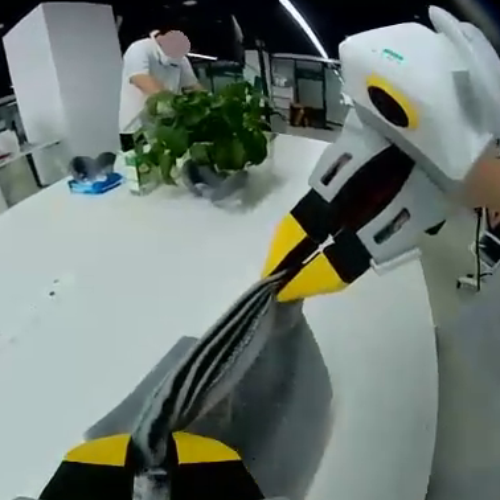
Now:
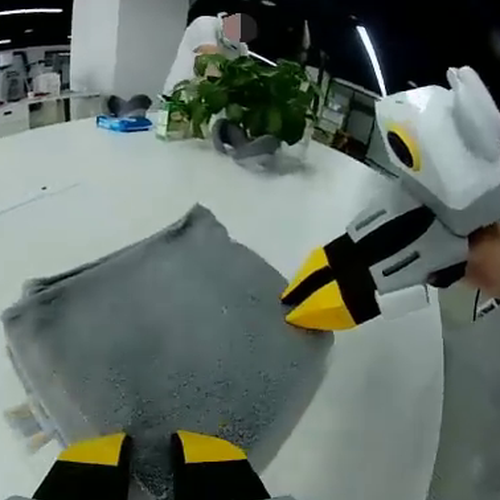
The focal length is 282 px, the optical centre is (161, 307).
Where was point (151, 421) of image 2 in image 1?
hidden
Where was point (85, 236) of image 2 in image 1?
[109, 342]
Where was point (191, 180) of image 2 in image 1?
[179, 244]
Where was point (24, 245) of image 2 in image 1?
[61, 363]
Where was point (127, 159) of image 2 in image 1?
[114, 232]
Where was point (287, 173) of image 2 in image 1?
[264, 195]
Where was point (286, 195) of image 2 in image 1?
[267, 228]
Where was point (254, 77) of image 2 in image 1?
[207, 112]
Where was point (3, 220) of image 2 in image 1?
[29, 337]
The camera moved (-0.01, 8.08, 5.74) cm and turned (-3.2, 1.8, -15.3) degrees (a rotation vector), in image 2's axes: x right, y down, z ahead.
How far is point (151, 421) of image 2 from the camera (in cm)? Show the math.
Match in image 1: hidden, so can't triangulate
Depth by eye ≈ 12.5 cm
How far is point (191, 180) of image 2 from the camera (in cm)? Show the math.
Match in image 1: (179, 244)
Lens distortion: too large to triangulate
Depth by eye ≈ 43.0 cm
